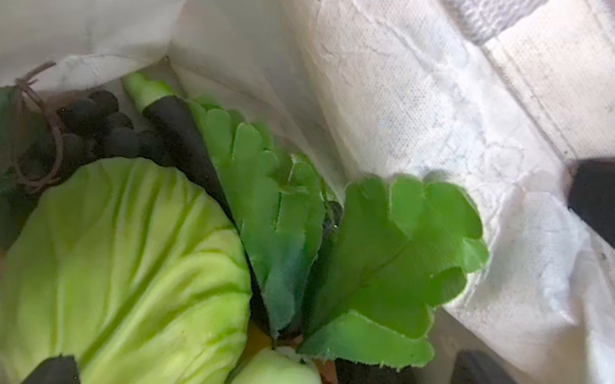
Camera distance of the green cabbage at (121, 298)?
around 7.2 in
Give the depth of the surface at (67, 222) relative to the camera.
around 7.5 in
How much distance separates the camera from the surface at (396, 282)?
around 7.4 in
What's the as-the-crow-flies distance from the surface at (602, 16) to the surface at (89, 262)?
around 6.7 in
